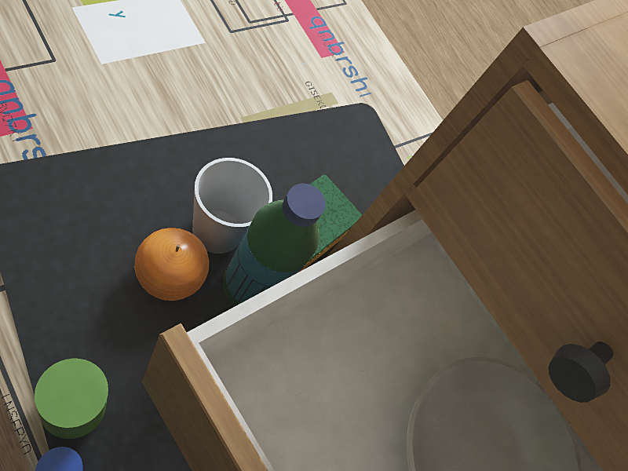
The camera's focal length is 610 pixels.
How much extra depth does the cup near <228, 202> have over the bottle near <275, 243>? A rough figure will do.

132mm, approximately.

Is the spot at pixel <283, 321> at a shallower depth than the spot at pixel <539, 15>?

Yes.

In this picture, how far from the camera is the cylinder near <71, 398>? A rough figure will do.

I'd say 447mm.

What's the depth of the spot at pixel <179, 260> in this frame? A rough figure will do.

That's 518mm.

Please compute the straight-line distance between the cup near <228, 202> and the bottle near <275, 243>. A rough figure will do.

Close to 149mm.

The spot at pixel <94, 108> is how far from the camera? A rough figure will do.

625mm from the camera.

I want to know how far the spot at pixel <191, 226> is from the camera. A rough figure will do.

Around 601mm.

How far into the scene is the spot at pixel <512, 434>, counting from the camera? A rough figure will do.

453mm or so.

